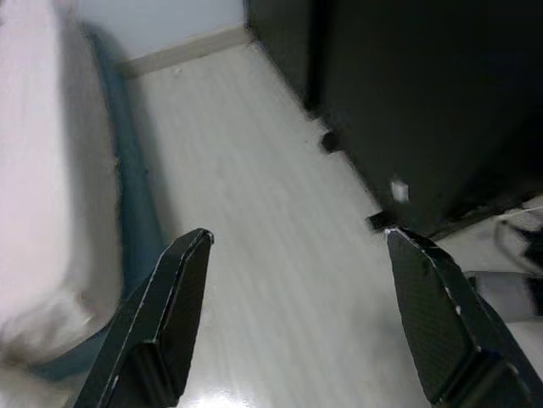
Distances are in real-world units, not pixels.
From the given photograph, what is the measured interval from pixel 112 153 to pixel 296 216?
1.494ft

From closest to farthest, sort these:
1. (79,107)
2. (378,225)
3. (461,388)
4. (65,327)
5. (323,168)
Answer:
(461,388)
(65,327)
(79,107)
(378,225)
(323,168)

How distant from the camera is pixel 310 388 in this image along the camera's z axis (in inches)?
27.57

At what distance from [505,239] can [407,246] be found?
902mm

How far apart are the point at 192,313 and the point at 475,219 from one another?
0.94 m

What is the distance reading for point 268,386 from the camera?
70.6cm

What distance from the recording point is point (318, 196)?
92.4 cm

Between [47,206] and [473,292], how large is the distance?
1.833 feet

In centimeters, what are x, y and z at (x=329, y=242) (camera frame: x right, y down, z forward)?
(13.5, 9.7, 85.7)

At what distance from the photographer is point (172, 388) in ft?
0.24

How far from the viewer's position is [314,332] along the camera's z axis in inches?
29.64

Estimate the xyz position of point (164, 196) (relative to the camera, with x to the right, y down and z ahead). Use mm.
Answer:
(-303, -18, 960)

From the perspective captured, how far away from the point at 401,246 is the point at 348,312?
0.72 m

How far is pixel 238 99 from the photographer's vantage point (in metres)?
1.14

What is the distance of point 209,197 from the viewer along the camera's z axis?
3.112ft

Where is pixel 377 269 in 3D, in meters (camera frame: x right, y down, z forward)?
(0.241, 0.156, 0.816)

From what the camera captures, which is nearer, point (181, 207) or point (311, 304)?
point (311, 304)

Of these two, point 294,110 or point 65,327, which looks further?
point 294,110

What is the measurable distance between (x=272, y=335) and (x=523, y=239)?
2.072ft

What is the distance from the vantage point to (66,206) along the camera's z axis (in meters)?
0.51

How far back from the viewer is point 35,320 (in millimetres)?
429

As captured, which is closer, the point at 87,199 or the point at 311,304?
the point at 87,199

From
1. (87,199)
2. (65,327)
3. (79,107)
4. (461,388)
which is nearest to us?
(461,388)
